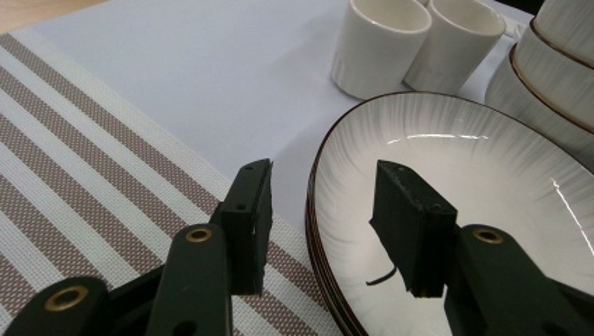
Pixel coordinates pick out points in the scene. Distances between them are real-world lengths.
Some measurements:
### Distance, point [72, 188] to point [412, 238]? Roughly is fine.
approx 18 centimetres

### camera to the top plate @ [489, 174] distance pls
Roughly is fine.
It's about 21 centimetres away.

### Along the viewing direction, how far away is point [371, 282]? Roughly is fine.
I'd say 15 centimetres.

